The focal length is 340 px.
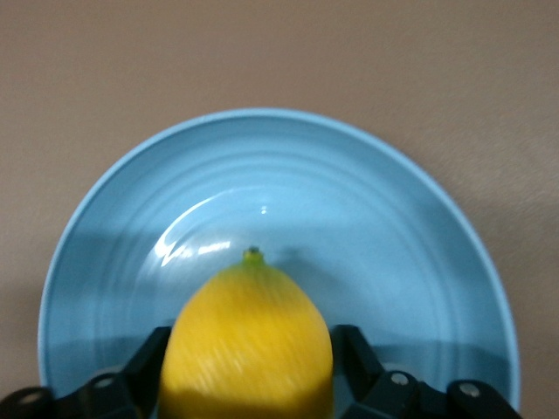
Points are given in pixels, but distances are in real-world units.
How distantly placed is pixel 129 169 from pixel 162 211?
2.4cm

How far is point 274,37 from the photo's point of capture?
0.540 ft

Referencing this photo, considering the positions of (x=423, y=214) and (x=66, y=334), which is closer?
(x=423, y=214)

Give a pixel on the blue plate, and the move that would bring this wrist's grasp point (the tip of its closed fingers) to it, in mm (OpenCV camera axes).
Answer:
(393, 227), offset (57, -53, -25)

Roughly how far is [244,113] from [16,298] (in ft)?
0.567

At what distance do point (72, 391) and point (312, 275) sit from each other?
12.5cm

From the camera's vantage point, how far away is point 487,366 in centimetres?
12.2

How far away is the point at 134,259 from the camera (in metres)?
0.165

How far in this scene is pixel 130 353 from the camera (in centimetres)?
16.4

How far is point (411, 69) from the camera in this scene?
0.494 ft

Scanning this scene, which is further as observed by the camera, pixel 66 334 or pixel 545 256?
pixel 66 334

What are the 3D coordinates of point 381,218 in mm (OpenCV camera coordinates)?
(41, 3, 140)

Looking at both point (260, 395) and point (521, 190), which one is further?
point (521, 190)

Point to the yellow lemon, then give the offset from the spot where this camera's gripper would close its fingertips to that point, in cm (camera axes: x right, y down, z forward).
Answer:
[249, 340], offset (0.1, -1.9, -5.7)

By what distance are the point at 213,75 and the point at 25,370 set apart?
19.3 cm

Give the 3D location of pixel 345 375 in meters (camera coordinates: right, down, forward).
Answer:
(0.027, 0.070, 0.143)

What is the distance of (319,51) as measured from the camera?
0.524 feet

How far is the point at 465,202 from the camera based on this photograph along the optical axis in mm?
144

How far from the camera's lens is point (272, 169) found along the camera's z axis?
0.150m
